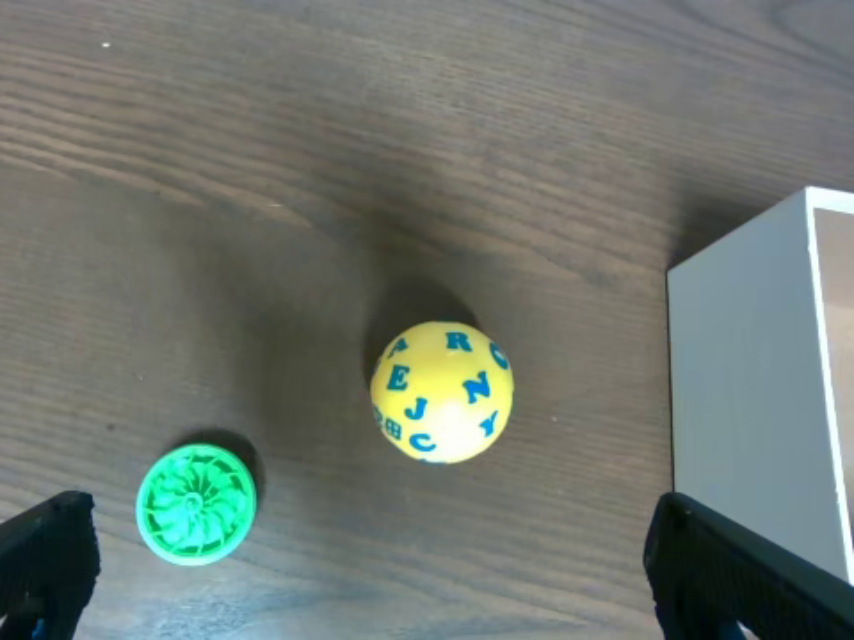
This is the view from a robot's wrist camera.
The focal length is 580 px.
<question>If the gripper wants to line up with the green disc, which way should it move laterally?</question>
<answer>left</answer>
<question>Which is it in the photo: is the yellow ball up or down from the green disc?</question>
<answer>up</answer>
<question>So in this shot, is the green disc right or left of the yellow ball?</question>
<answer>left</answer>
